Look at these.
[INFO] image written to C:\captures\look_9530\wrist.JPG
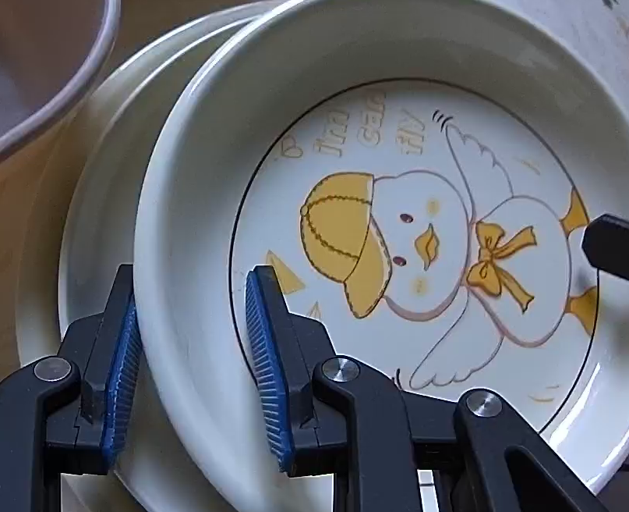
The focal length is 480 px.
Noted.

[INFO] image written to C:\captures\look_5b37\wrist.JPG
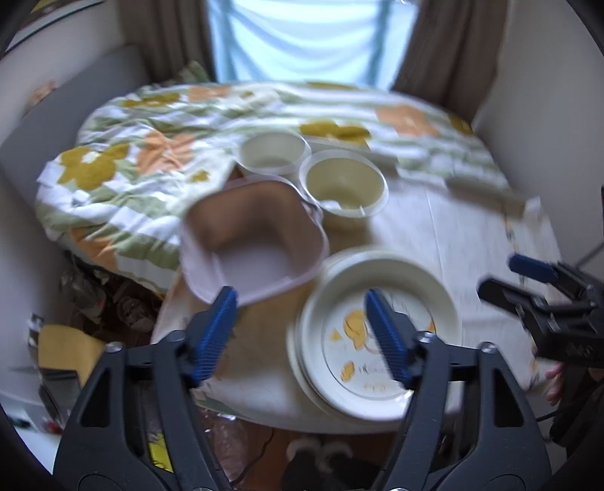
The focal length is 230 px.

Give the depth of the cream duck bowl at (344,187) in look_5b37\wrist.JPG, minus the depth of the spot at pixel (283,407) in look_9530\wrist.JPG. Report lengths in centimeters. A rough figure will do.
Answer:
26 cm
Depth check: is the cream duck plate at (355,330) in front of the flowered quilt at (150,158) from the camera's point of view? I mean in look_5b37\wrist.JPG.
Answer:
Yes
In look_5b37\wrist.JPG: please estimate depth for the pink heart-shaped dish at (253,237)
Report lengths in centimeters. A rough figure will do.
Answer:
~30 cm
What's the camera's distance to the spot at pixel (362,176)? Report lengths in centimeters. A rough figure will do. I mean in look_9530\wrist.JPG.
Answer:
~14 cm
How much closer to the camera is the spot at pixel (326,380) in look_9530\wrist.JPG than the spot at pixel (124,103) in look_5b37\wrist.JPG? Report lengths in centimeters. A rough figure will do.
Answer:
61 cm
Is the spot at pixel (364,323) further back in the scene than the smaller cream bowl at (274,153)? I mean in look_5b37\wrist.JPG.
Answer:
No
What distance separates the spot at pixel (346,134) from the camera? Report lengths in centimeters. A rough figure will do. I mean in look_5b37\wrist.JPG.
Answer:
~76 cm
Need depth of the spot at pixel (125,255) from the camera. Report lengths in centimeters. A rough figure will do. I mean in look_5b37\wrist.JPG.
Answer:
~48 cm
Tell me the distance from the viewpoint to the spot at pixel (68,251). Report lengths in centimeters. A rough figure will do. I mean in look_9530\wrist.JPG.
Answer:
~10 cm
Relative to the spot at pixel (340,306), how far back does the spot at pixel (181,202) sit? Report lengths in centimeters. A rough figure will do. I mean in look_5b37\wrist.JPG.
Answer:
~35 cm
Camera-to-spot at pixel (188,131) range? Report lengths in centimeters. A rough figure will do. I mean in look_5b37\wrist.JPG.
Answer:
~75 cm
